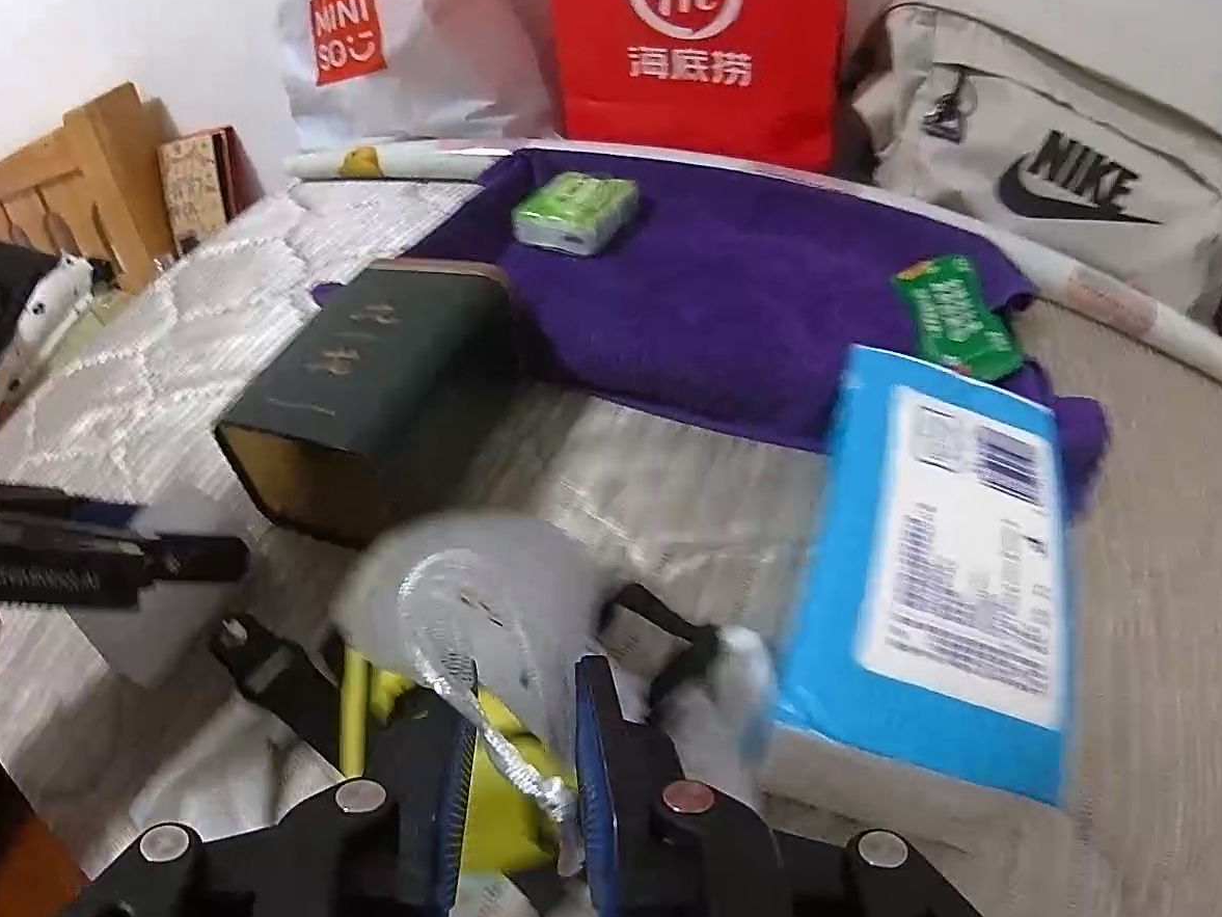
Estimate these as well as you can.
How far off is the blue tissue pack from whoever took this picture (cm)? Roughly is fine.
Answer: 14 centimetres
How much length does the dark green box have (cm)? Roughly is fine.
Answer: 15 centimetres
